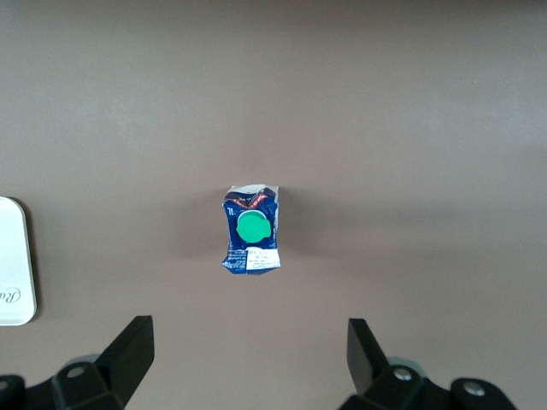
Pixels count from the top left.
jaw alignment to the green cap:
1.0 centimetres left; 1.6 centimetres up.
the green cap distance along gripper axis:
17.9 centimetres.
